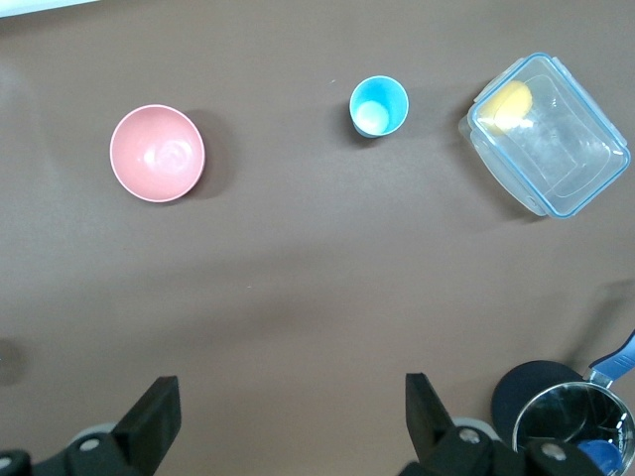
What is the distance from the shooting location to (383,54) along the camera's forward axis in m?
0.566

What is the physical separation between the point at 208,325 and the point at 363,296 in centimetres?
25.0

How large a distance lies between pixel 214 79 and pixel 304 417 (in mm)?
549

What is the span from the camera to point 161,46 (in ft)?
1.862

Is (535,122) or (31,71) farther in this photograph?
(31,71)

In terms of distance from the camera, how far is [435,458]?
9.4 centimetres

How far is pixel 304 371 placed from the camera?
2.018 ft

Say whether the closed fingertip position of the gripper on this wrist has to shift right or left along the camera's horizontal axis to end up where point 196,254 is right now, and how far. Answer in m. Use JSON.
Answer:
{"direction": "left", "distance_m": 0.181}

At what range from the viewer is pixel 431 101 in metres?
0.572

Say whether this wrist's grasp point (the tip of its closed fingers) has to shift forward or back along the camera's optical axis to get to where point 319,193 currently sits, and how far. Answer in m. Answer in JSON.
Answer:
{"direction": "forward", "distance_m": 0.424}

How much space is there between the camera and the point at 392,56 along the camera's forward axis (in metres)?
0.566

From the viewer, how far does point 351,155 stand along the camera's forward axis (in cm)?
58.2

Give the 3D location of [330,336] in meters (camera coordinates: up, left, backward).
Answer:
(-0.154, -0.017, -0.609)

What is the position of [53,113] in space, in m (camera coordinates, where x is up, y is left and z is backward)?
(0.192, 0.406, -0.579)

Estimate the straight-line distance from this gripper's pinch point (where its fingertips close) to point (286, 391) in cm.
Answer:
49.4

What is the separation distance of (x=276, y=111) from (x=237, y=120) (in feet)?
0.197

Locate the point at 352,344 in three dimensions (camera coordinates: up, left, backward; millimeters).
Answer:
(-167, -52, -610)

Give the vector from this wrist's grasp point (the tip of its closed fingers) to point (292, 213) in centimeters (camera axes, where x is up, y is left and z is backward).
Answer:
(9.9, 3.2, -42.7)

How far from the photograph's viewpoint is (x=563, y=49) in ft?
1.847

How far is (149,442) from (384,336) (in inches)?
20.44

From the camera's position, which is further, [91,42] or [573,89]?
[91,42]

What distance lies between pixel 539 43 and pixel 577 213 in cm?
26.3

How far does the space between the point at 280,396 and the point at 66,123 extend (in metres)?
0.540

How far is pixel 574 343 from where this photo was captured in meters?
0.610
